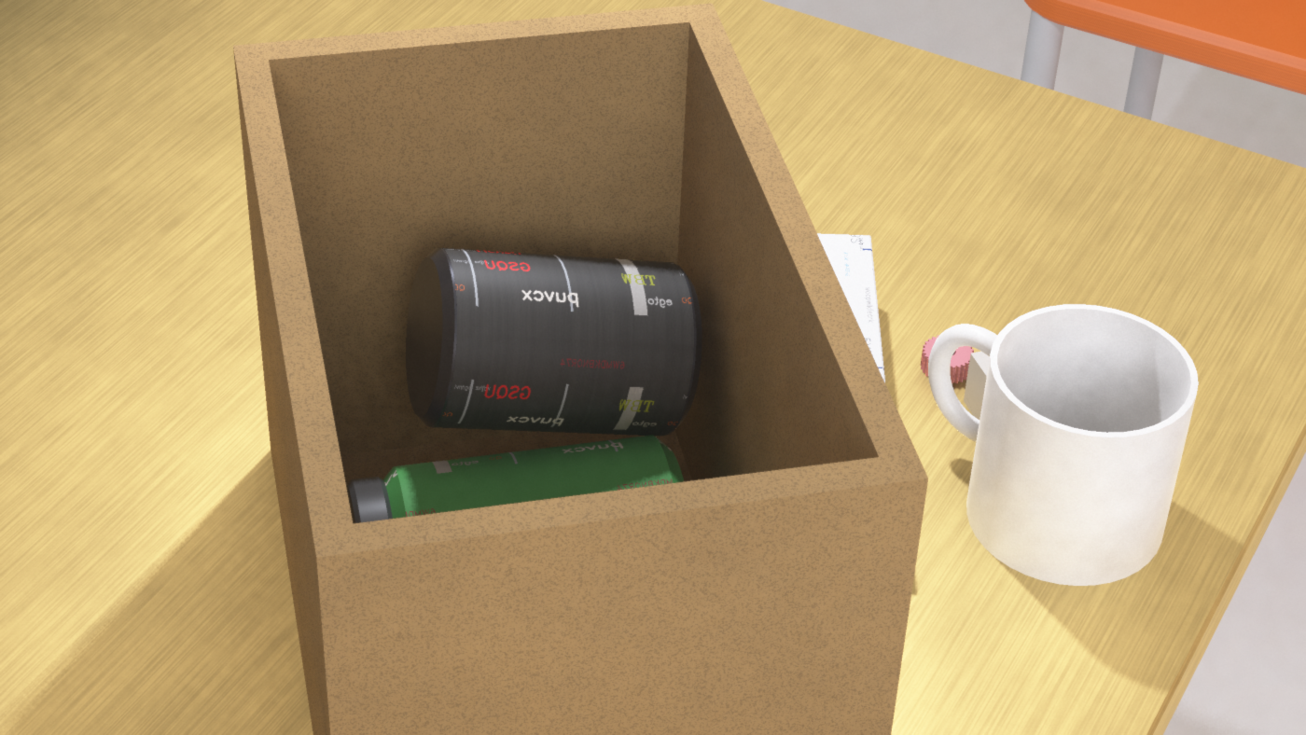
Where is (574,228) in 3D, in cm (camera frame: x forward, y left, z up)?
(105.0, 3.5, 6.1)

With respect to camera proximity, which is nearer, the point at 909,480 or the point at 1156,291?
the point at 909,480

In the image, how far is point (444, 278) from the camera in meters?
0.96

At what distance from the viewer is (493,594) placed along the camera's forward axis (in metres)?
0.77

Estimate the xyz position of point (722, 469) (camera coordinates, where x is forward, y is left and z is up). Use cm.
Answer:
(103.2, -3.0, -4.4)

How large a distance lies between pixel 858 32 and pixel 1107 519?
0.46 metres

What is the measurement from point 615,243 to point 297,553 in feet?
0.74

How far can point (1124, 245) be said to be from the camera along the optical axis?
1.25m

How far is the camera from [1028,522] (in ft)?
3.43

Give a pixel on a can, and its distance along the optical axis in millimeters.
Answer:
(551, 343), 964 millimeters

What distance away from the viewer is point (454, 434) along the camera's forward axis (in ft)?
3.65

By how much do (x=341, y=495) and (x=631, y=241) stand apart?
32.2 centimetres

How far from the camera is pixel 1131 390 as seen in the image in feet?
3.57

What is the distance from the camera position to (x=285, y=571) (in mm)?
1050

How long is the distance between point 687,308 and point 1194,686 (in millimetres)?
1074

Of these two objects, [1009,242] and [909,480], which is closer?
[909,480]

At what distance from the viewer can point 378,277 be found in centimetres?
104.4

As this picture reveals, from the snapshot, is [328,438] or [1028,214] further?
[1028,214]
